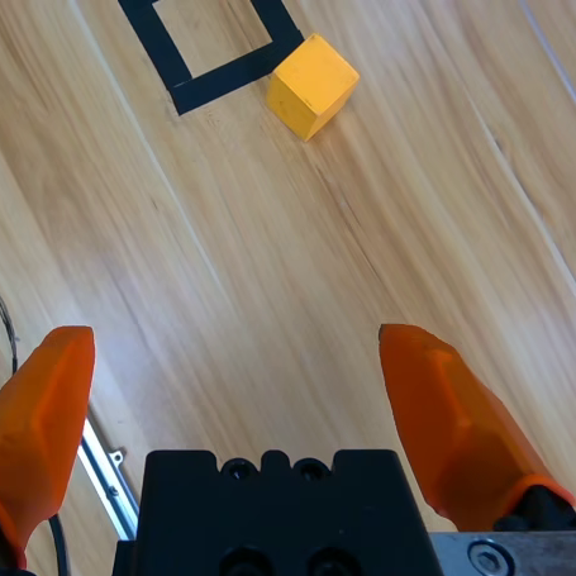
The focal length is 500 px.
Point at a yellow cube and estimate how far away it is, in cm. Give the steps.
Pixel: (313, 86)
Edge pixels: (279, 118), (341, 55)
Apparent span = sqrt((341 - 279)**2 + (118 - 55)**2) = 88 px
Actual span ~ 5.4 cm
Depth = focal length * actual span / apparent span = 500 * 5.4 / 88 = 30.7 cm
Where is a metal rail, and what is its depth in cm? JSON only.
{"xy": [99, 456], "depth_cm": 32.1}
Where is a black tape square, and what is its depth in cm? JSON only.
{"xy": [225, 74], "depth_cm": 34.2}
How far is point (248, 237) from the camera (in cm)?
33.6
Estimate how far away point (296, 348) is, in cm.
33.2
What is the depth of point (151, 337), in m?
0.330
